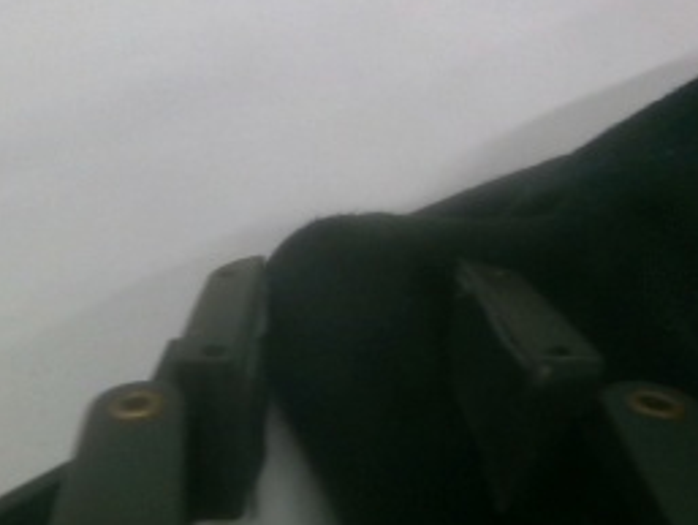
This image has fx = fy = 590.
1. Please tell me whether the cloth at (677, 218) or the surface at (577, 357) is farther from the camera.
cloth at (677, 218)
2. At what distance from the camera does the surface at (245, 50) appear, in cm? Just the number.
14.6
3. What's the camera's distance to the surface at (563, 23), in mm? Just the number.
179
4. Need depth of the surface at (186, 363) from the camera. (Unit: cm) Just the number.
7.1
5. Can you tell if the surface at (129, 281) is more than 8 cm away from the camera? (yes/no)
Yes
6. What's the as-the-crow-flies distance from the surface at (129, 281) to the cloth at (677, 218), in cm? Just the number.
11.2
